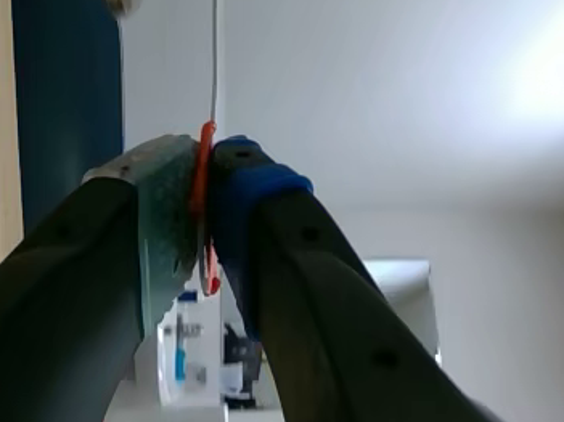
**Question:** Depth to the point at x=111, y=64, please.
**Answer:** About 58.7 cm.

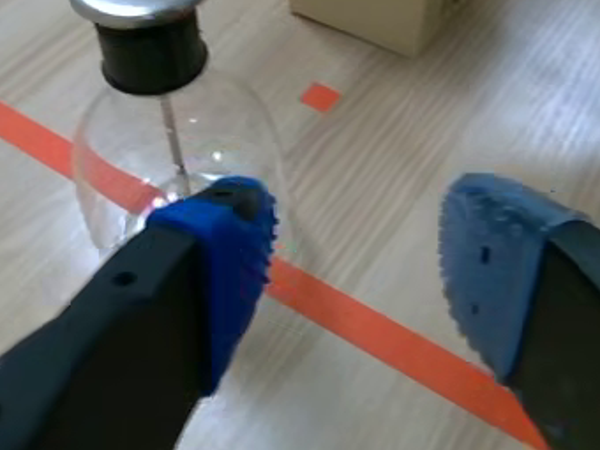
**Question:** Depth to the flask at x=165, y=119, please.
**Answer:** About 25.7 cm.

